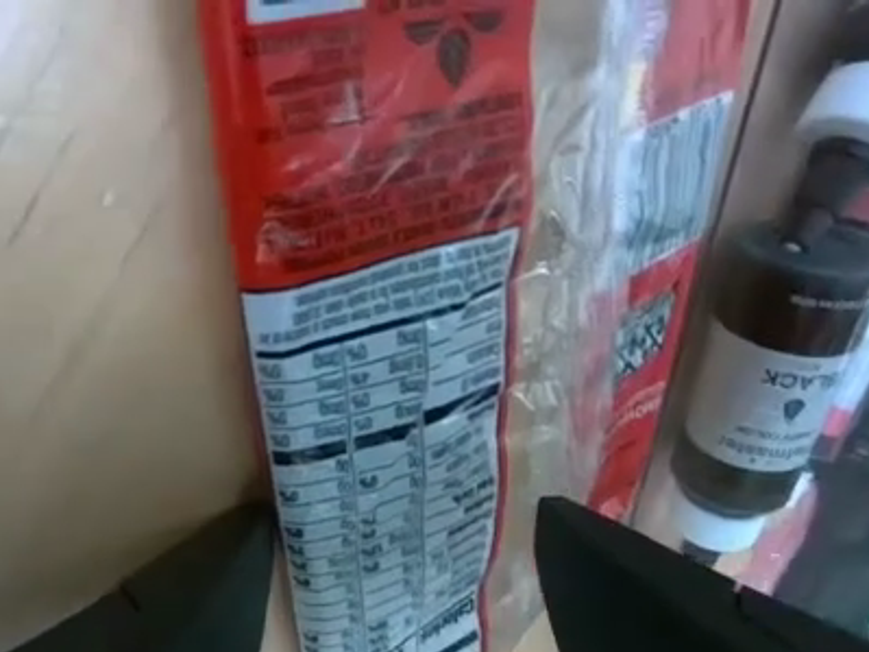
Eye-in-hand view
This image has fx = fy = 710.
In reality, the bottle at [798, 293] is 0.034 m wide.
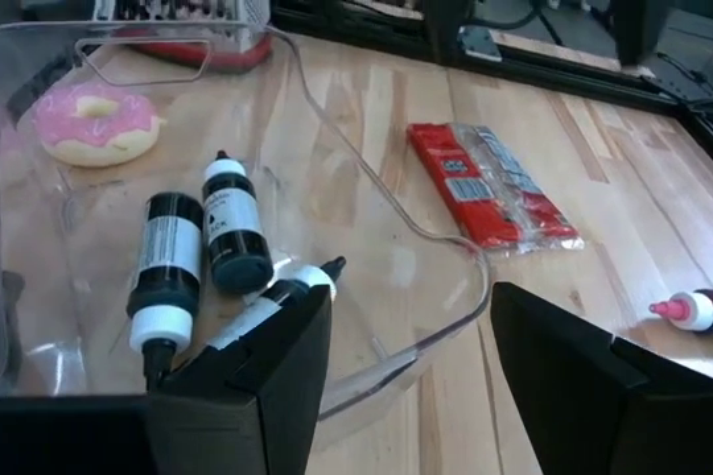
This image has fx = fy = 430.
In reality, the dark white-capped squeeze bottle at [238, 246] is 0.031 m wide.
